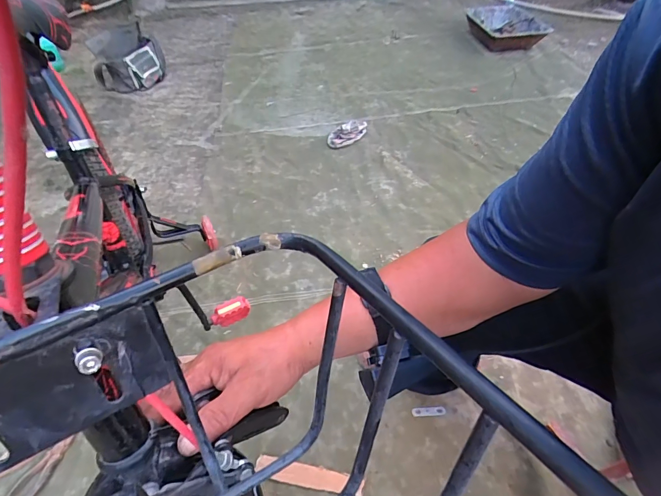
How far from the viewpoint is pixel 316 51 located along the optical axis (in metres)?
2.033

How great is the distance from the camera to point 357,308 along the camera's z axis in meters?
0.349

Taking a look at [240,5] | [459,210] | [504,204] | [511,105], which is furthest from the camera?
[240,5]

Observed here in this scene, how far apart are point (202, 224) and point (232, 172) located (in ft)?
1.233

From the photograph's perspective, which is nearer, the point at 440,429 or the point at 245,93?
the point at 440,429

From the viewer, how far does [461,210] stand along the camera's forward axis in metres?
1.177

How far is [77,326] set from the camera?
0.147m

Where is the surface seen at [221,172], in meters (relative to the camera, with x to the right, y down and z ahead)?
(-0.403, -0.279, 1.374)

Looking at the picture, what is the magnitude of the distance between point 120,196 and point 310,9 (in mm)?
1779

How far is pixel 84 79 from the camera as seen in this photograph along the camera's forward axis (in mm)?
2099

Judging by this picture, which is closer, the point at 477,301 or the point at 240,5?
the point at 477,301

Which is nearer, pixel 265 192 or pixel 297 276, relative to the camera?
pixel 297 276

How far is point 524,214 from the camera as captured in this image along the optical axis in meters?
0.296

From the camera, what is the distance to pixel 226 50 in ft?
7.146

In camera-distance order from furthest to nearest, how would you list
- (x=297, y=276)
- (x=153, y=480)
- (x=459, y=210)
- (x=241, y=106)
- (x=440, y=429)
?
(x=241, y=106) > (x=459, y=210) > (x=297, y=276) > (x=440, y=429) > (x=153, y=480)

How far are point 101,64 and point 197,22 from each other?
2.272ft

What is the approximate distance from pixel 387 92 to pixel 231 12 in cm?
130.6

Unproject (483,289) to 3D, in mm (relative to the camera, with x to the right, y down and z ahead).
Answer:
(141, 39, 343)

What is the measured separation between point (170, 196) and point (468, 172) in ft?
3.427

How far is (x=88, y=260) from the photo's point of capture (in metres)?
0.282

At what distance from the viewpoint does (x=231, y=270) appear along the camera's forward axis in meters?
1.053

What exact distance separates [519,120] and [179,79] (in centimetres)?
162.3

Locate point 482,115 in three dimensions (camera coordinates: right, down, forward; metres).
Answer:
(0.612, -0.536, 1.508)
